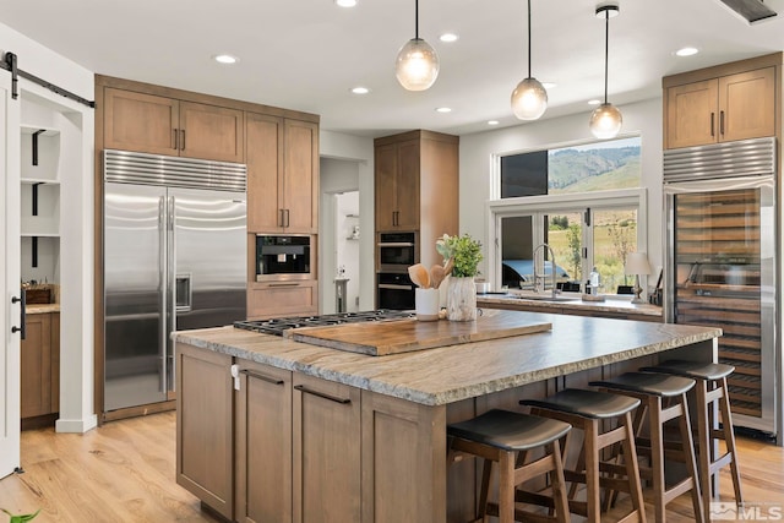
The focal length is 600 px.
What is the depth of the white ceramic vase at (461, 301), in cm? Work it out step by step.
Endpoints: (461, 276), (461, 321)
Actual span ≈ 22.9 cm
Span in the image = 321 - 276 = 45 px
Depth = focal length * actual span / span in the image = 600 * 22.9 / 45 = 305.3 cm
